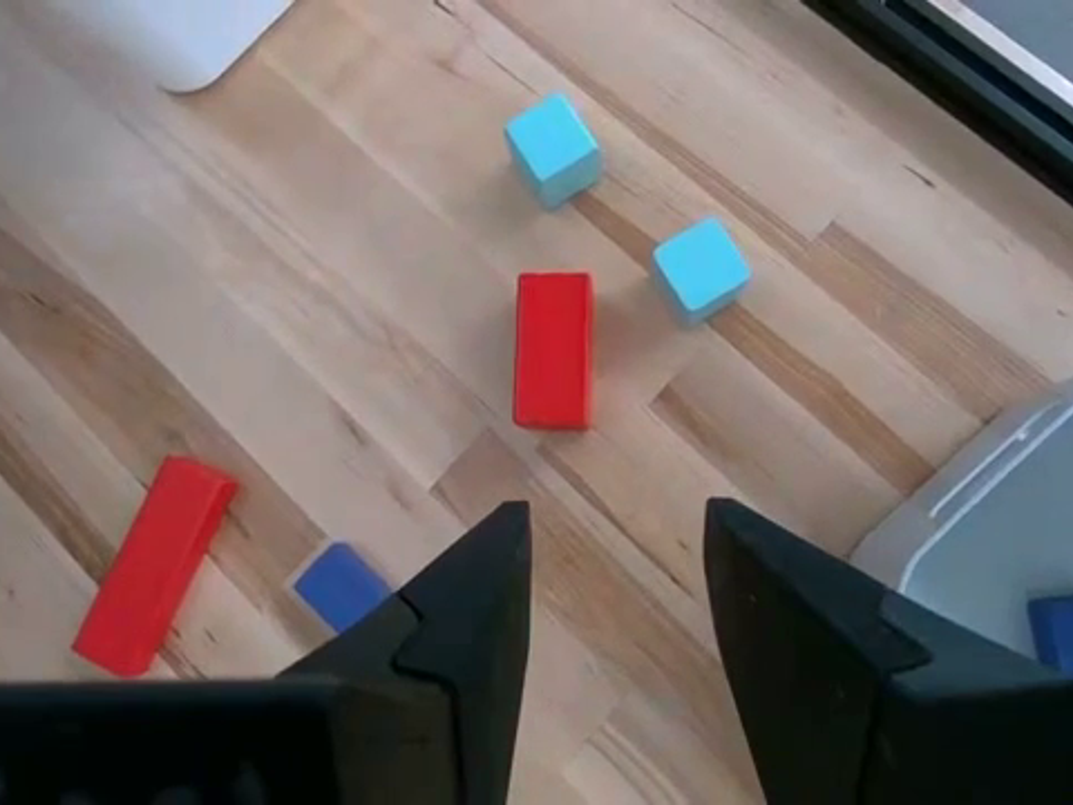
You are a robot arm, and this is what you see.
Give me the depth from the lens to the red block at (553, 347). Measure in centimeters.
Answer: 28.6 cm
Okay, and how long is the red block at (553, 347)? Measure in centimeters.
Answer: 6.4 cm
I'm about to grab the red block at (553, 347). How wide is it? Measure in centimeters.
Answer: 3.1 cm
